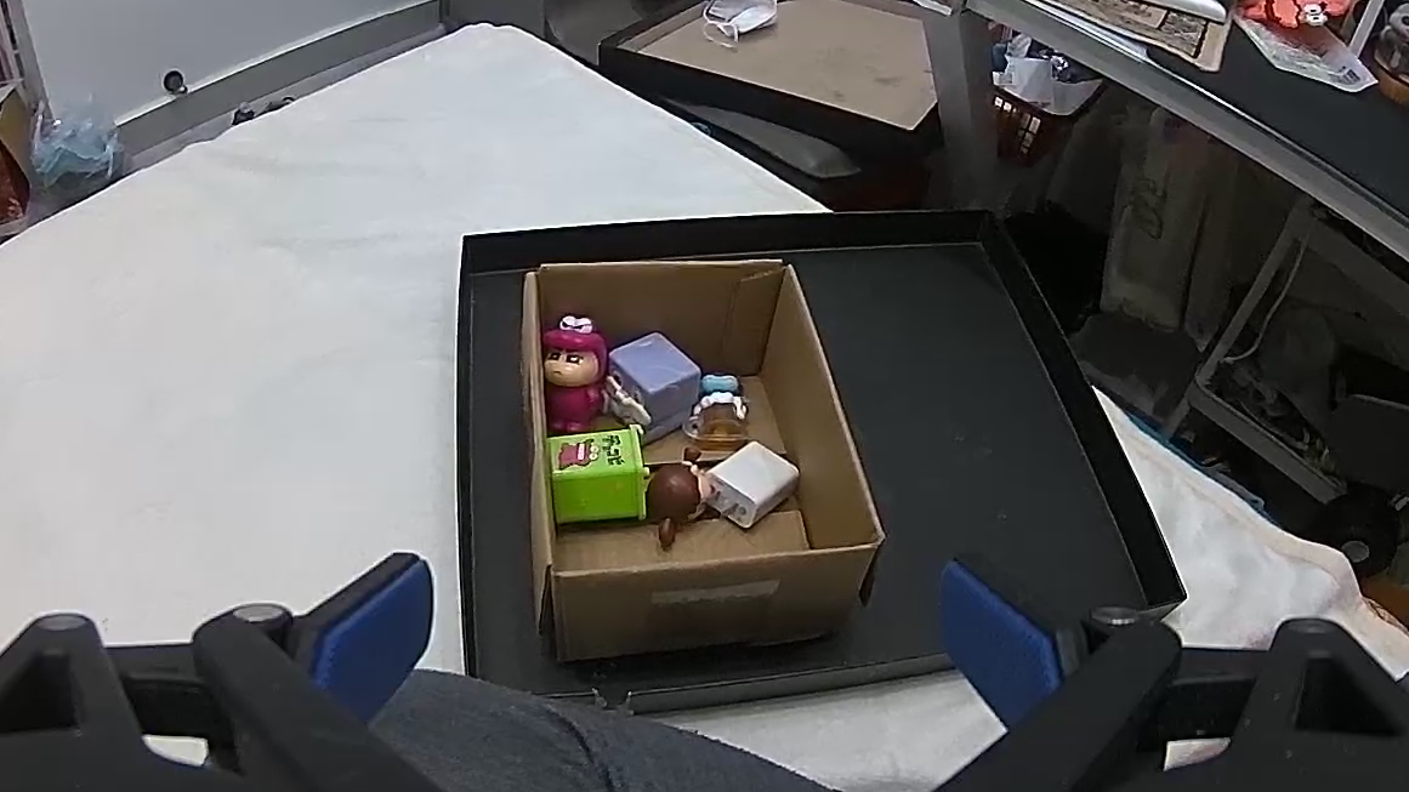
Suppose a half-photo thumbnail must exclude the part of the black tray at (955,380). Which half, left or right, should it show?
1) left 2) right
1
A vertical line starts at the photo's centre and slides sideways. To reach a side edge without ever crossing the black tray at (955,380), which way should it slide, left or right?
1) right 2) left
2
